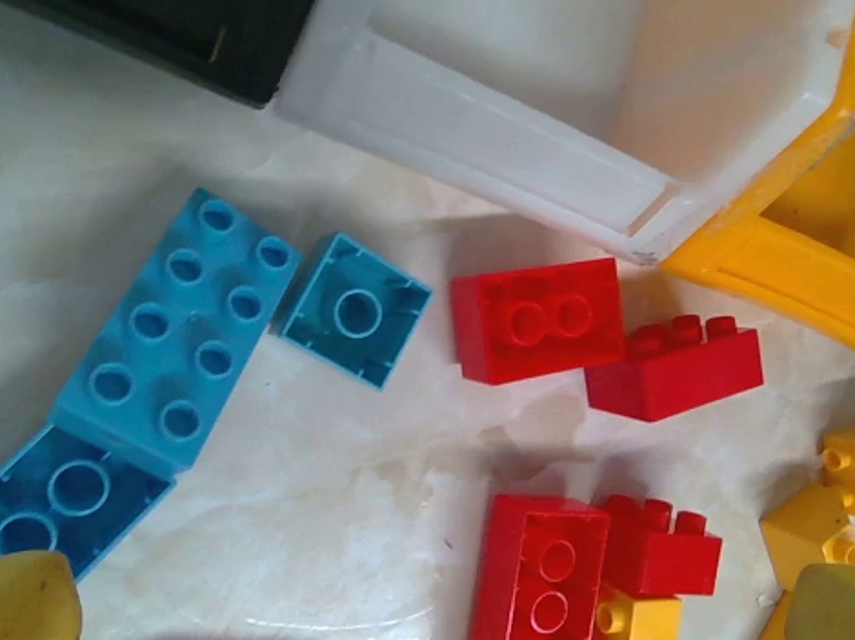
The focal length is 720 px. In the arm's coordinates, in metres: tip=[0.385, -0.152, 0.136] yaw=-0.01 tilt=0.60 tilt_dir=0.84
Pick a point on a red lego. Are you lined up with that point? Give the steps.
Red lego: pixel (541, 606)
Going straight down, the gripper lands at: (257, 446)
Gap right in the picture ≈ 0.082 m
Gap up in the picture ≈ -0.051 m
Picture right, in the arm's axes = (cos(yaw), sin(yaw)) = (cos(-0.01), sin(-0.01)) = (1.000, -0.010)
Picture up, in the arm's axes = (-sin(yaw), cos(yaw)) = (0.010, 1.000)
Move = gap right × picture right + gap up × picture up = 0.082 × (1.000, -0.010) + (-0.051) × (0.010, 1.000) = (0.081, -0.052) m
Goal = tip + move = (0.385, -0.152) + (0.081, -0.052) = (0.466, -0.204) m
Length of the move = √(0.081² + (-0.052)²) = 0.096 m
Lined up (within 0.02 m)? 0.096 ≥ 0.02, so no
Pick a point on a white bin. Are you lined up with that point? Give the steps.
White bin: pixel (586, 19)
Going straight down, the gripper lands at: (257, 446)
Gap right in the picture ≈ 0.107 m
Gap up in the picture ≈ 0.137 m
Picture right, in the arm's axes = (cos(yaw), sin(yaw)) = (cos(-0.01), sin(-0.01)) = (1.000, -0.010)
Picture up, in the arm's axes = (-sin(yaw), cos(yaw)) = (0.010, 1.000)
Move = gap right × picture right + gap up × picture up = 0.107 × (1.000, -0.010) + 0.137 × (0.010, 1.000) = (0.108, 0.136) m
Goal = tip + move = (0.385, -0.152) + (0.108, 0.136) = (0.493, -0.016) m
Length of the move = √(0.108² + 0.136²) = 0.174 m
Lined up (within 0.02 m)? 0.174 ≥ 0.02, so no
